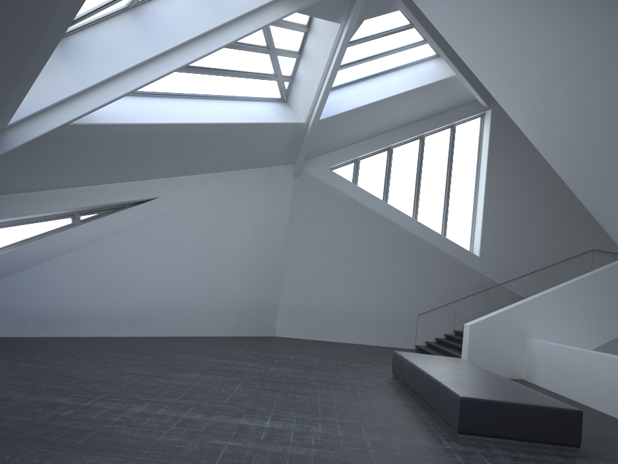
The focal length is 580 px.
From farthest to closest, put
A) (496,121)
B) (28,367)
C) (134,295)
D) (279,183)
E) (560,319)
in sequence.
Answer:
(496,121)
(279,183)
(560,319)
(134,295)
(28,367)

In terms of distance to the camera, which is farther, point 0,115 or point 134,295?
point 134,295

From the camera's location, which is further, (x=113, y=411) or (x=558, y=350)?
(x=558, y=350)

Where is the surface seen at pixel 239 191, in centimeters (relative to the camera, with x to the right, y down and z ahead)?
(-216, -127, 1811)

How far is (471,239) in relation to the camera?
22.9 meters

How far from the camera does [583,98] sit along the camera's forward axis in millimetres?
11037

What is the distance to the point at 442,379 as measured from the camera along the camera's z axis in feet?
27.8

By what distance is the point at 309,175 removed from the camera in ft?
68.2

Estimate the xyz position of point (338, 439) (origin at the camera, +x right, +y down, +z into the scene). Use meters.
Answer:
(0.34, 2.34, 6.62)

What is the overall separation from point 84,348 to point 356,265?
443 inches

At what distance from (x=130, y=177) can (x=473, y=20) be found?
8903 millimetres

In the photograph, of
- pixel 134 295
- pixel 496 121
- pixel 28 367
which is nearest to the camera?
pixel 28 367

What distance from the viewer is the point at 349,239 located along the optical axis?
68.9 feet

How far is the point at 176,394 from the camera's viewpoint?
8132 mm

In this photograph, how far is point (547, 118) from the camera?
13.5 m

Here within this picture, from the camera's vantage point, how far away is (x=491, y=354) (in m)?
14.9

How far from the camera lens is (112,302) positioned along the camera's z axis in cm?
1426

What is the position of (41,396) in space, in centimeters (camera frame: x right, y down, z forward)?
(-322, 198, 710)

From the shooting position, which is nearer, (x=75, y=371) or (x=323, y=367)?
(x=75, y=371)

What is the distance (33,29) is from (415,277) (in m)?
17.9

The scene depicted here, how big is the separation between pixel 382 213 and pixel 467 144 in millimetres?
4964

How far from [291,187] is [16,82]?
44.7 ft

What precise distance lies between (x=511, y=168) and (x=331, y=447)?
19124 mm
